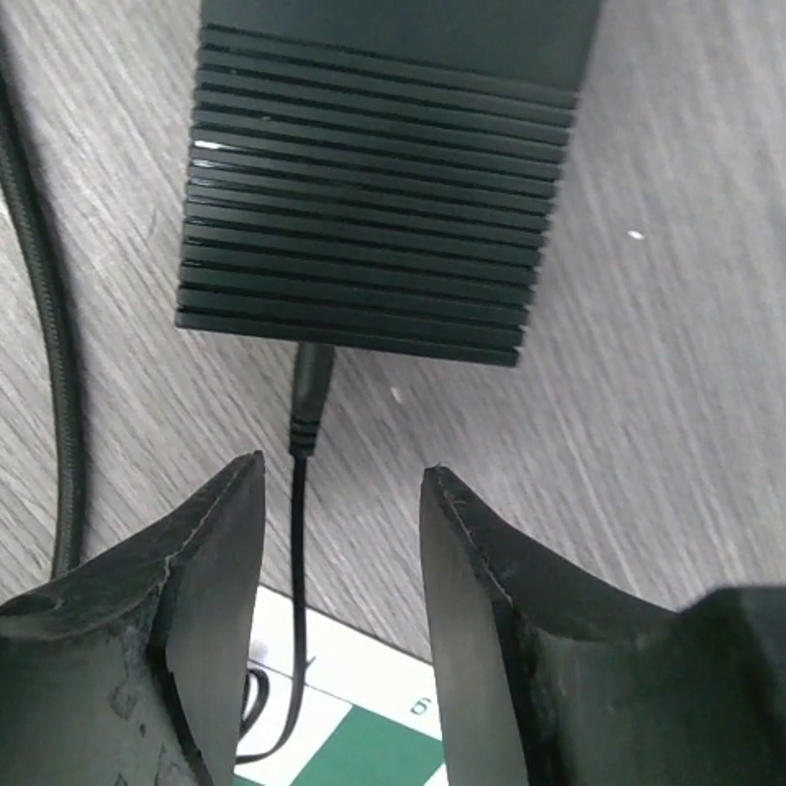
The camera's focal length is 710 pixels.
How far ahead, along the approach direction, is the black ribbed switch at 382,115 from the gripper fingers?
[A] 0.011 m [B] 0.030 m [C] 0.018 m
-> [B] 0.030 m
